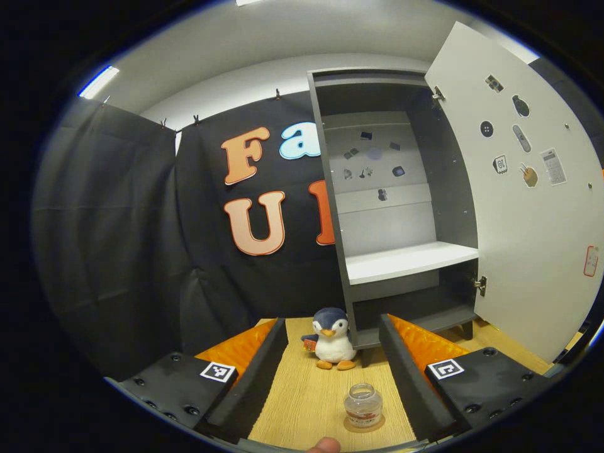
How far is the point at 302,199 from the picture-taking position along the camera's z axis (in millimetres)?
910

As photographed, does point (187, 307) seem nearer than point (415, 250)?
No

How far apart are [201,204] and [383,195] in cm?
90.5

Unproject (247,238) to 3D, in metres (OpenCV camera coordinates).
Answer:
(-0.268, 0.063, 0.972)

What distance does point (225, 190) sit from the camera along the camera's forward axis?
99.7 cm

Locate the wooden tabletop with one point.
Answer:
[306, 396]

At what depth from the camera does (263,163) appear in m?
0.963

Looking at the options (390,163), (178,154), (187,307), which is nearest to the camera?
(390,163)

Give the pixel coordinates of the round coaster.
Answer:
[380, 423]

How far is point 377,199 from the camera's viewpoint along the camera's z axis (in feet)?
2.216

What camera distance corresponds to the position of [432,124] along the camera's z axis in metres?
0.478

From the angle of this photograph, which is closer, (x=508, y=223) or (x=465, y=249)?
(x=508, y=223)

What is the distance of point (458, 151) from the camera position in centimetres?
38.4

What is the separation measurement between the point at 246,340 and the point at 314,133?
1028mm

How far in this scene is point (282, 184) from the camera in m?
0.938

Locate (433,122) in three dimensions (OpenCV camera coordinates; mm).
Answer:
(397, -385, 462)

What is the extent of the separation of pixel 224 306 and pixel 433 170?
120.6cm

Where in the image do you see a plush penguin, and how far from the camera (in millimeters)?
[331, 338], 478 millimeters

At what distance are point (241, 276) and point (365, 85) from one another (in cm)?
104.3

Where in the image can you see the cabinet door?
[526, 207]

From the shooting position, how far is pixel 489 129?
0.225 metres
